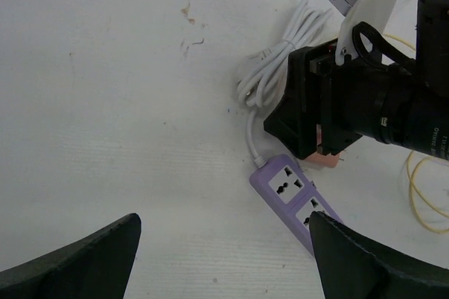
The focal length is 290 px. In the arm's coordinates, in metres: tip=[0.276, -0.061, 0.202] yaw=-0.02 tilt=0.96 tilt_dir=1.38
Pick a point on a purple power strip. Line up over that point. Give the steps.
Purple power strip: at (295, 201)
Spot straight below the gripper: (192, 204)
Gap right in the picture ≈ 0.115 m
Gap up in the picture ≈ 0.003 m
Picture right, in the arm's axes = (cos(yaw), sin(yaw)) = (cos(-0.02), sin(-0.02)) = (1.000, -0.020)
Picture up, in the arm's axes = (-sin(yaw), cos(yaw)) = (0.020, 1.000)
Move = gap right × picture right + gap up × picture up = 0.115 × (1.000, -0.020) + 0.003 × (0.020, 1.000) = (0.115, 0.001) m
New position = tip + move = (0.276, -0.061) + (0.115, 0.001) = (0.391, -0.060) m
Length of the move = √(0.115² + 0.001²) = 0.115 m
Lined up before the move (within 0.02 m)? 0.115 ≥ 0.02, so no
